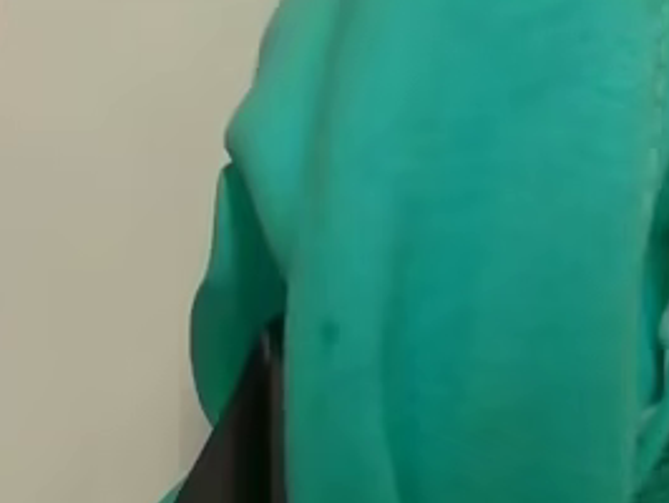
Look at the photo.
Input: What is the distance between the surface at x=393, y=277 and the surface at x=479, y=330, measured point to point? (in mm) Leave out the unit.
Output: 6
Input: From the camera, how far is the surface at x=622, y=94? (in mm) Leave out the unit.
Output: 64
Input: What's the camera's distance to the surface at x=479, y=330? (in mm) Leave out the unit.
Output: 63
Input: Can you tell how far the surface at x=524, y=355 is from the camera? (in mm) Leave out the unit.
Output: 62
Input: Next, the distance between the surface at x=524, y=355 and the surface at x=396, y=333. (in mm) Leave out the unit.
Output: 8
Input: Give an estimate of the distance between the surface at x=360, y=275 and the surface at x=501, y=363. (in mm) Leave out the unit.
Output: 10
